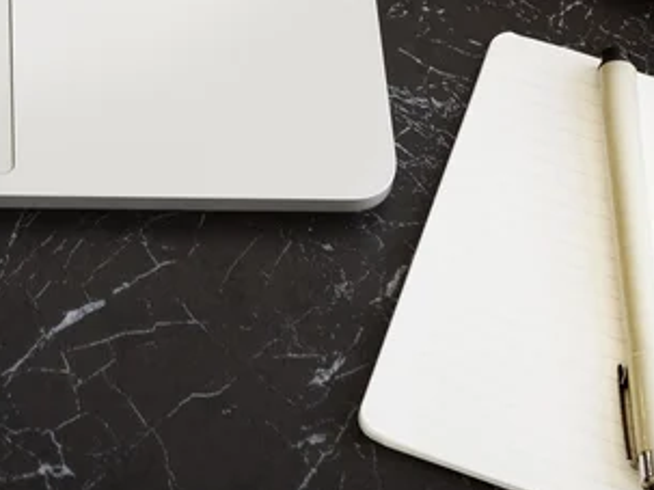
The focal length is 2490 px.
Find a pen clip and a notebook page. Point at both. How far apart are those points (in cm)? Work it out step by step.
Pen clip: pixel (624, 413), depth ≈ 67.5 cm
Notebook page: pixel (547, 281), depth ≈ 69.7 cm
Offset in the image plane ≈ 3.9 cm
Depth offset = 69.7 − 67.5 = 2.2 cm
Straight-line distance = √(offset in the image plane² + depth offset²) = √(3.9² + 2.2²) = 4.5 cm
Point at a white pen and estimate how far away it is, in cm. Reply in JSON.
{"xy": [637, 286], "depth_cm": 69.0}
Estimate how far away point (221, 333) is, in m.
0.688
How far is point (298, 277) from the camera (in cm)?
69.9
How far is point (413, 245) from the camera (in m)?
0.709
